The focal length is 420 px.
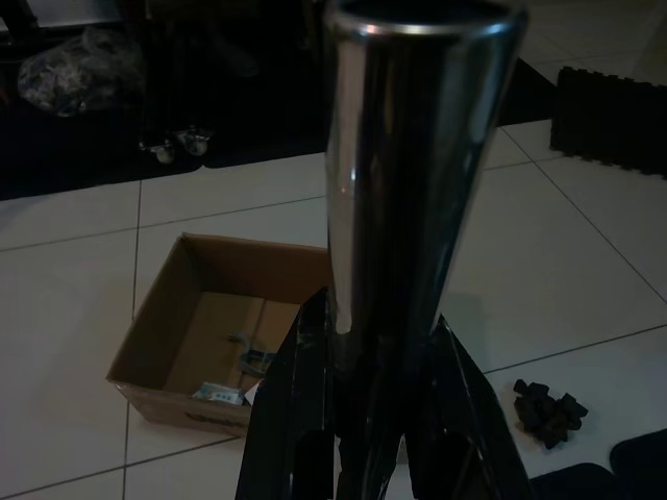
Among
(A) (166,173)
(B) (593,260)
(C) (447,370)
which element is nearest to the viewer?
(C) (447,370)

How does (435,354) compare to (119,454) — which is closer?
(435,354)

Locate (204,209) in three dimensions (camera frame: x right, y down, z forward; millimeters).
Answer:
(-291, -99, 932)

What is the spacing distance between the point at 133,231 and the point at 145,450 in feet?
1.526

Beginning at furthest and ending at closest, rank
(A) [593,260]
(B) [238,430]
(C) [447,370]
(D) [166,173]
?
(D) [166,173] → (A) [593,260] → (B) [238,430] → (C) [447,370]

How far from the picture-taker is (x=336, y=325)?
64mm

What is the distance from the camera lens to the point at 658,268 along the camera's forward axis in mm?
832

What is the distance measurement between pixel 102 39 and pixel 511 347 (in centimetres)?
128.6

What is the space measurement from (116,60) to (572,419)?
53.15 inches

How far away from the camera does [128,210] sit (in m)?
0.927

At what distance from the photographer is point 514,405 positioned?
2.128 ft

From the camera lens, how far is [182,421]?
1.948 ft

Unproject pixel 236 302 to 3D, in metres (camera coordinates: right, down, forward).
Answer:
(-0.178, 0.090, 0.756)

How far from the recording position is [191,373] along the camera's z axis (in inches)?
26.33

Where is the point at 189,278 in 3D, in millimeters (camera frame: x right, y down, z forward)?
(-247, 43, 705)

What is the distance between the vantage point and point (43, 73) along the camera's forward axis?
1086 mm

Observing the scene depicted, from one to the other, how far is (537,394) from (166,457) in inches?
22.21

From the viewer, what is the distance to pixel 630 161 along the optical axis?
1023 mm

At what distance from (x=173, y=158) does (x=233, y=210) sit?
241 mm

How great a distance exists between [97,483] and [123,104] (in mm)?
981

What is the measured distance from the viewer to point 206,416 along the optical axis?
54.7 centimetres

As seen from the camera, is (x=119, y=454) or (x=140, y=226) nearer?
(x=119, y=454)

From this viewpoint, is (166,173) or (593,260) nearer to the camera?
(593,260)
